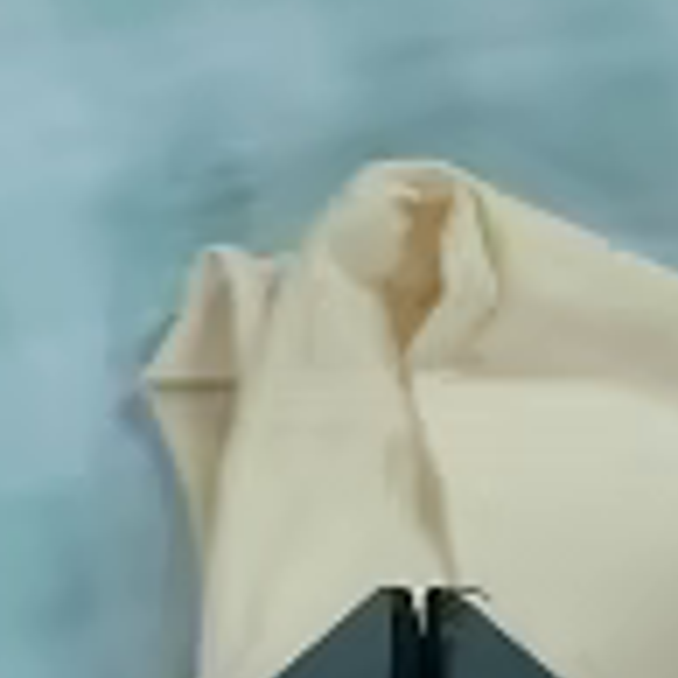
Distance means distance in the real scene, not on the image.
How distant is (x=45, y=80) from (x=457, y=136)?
127 mm

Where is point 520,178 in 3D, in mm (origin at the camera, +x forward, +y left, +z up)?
(522, -57, 50)

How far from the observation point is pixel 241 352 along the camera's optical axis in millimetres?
472

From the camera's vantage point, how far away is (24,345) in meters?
0.46

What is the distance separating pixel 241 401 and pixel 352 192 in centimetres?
7.2

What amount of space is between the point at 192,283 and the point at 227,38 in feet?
0.24

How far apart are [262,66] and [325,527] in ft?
0.44

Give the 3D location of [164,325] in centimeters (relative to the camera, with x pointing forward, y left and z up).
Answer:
(47.2, 4.8, 0.4)

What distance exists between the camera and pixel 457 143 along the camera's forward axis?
515 mm

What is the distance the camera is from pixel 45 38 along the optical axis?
0.47 meters

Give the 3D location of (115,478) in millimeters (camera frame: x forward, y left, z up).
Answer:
(461, 61, -38)

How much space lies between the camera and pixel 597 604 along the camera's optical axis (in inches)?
19.83

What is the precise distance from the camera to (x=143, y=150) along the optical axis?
1.555 feet

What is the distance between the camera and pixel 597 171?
53.4cm

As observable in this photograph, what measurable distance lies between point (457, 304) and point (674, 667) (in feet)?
0.44

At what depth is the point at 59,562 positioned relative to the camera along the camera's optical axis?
1.488ft

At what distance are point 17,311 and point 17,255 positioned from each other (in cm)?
1.5

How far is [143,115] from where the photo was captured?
47.5 centimetres
